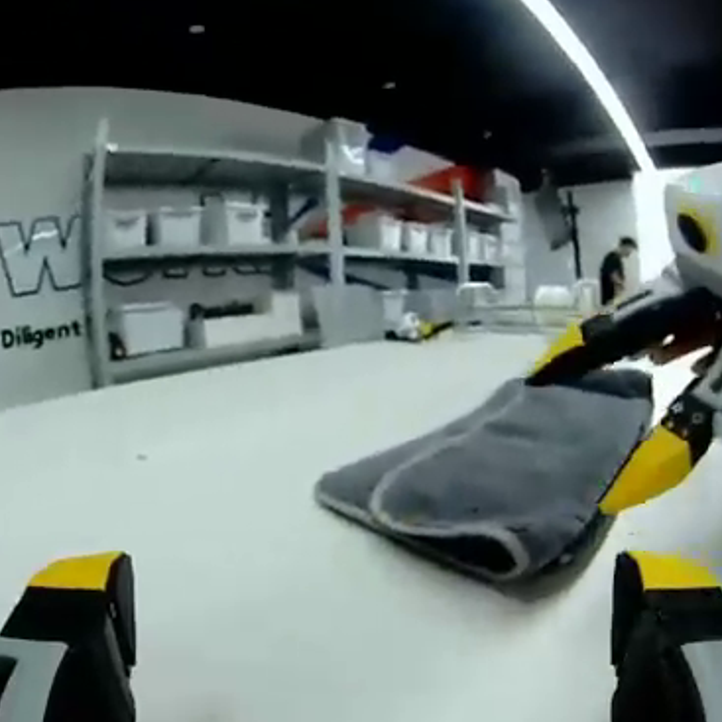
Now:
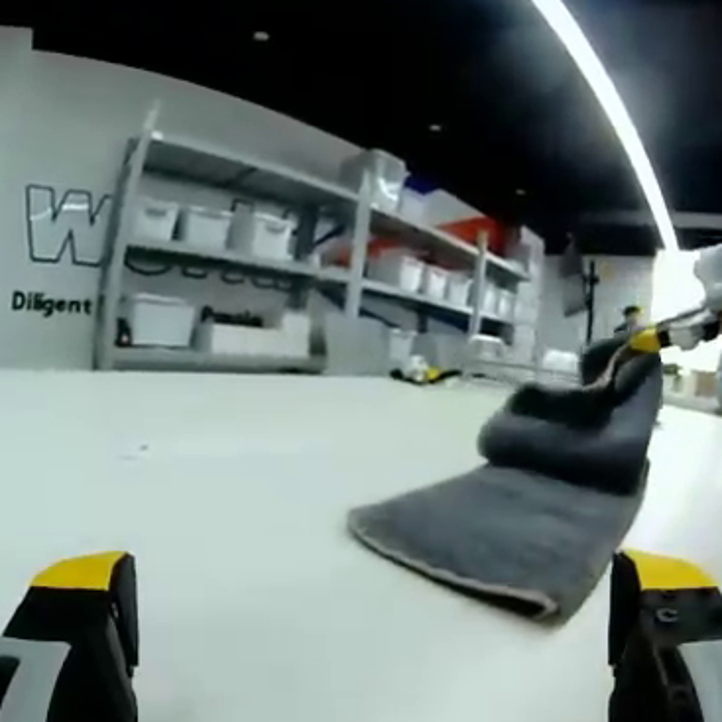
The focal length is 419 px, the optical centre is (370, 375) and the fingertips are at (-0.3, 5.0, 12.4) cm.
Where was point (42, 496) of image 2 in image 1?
[44, 527]
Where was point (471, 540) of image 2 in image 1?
[455, 494]
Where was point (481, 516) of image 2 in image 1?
[464, 466]
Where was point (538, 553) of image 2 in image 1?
[530, 502]
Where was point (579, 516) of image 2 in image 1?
[572, 452]
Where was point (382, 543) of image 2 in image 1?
[368, 515]
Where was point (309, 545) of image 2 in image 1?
[298, 529]
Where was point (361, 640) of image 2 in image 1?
[347, 624]
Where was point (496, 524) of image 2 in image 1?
[481, 473]
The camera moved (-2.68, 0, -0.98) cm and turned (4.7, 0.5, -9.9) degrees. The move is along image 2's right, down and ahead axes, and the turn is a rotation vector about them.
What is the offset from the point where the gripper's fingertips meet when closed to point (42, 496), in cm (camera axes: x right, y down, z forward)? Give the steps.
Same point in image 1: (44, 527)
Lens distortion: too large to triangulate
Estimated depth ≈ 22.4 cm
Right of the camera ≈ -23.8 cm
Down from the camera ≈ 8.7 cm
From the fingertips = (right, down, depth) − fingertips = (-23.8, 8.7, 22.4) − (-0.3, 5.0, 12.4) = (-23.5, 3.7, 10.0) cm
If I closed now, would that point be between the fingertips? no
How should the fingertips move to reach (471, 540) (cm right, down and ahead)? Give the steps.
Same point in image 1: (455, 494)
Lens distortion: too large to triangulate
Estimated depth ≈ 26.0 cm
Right of the camera ≈ 6.7 cm
Down from the camera ≈ 11.0 cm
From the fingertips = (right, down, depth) − fingertips = (6.7, 11.0, 26.0) − (-0.3, 5.0, 12.4) = (7.0, 6.0, 13.6) cm
If I closed now, would that point be between the fingertips? no
